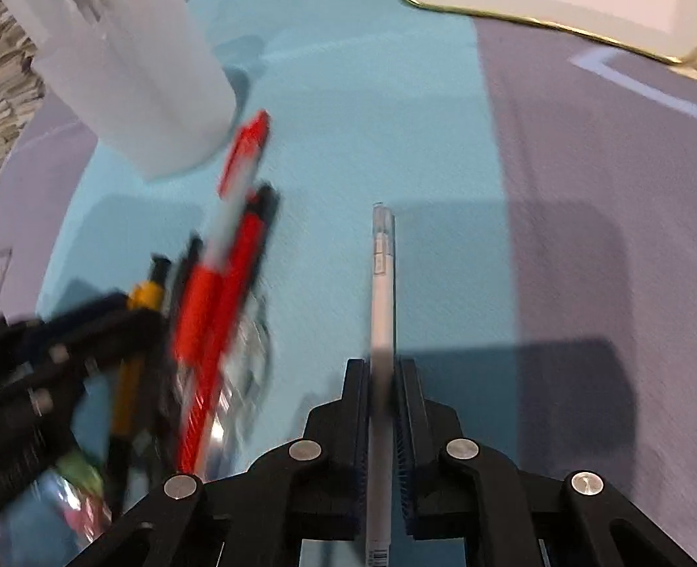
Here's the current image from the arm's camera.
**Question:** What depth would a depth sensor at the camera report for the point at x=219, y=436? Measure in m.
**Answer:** 0.131

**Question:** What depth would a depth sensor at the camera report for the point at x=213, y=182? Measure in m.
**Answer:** 0.185

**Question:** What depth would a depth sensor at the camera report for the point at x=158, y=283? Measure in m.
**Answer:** 0.161

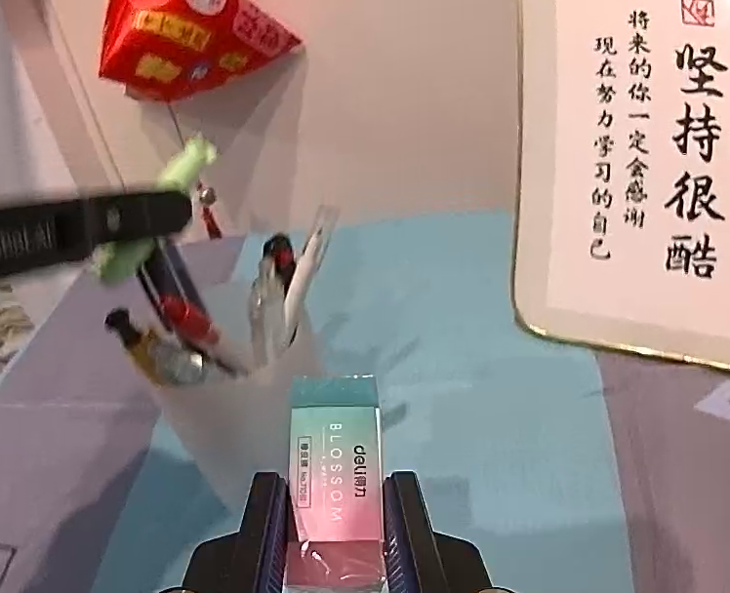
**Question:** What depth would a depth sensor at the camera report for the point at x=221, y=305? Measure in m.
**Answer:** 0.267

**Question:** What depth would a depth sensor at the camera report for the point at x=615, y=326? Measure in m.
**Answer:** 0.309

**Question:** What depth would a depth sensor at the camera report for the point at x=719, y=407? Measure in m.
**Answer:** 0.265

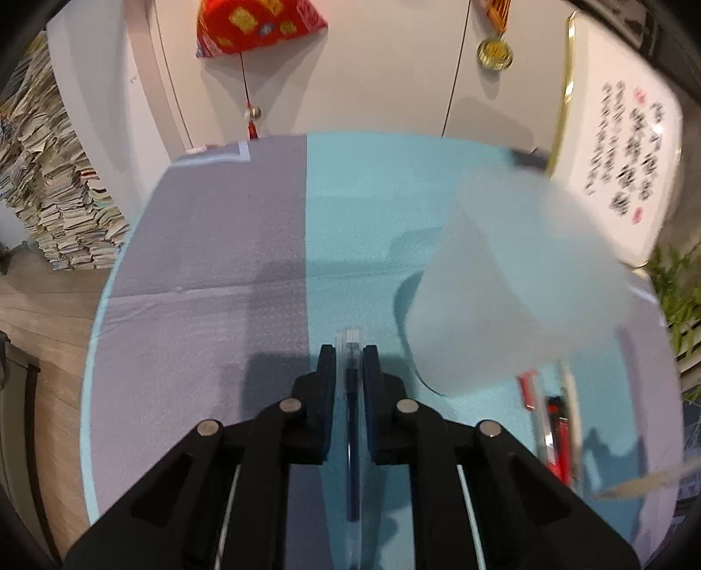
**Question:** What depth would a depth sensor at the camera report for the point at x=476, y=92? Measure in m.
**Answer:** 0.367

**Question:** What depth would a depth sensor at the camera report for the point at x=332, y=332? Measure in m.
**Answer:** 0.149

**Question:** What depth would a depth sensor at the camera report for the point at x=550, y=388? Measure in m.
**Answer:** 0.130

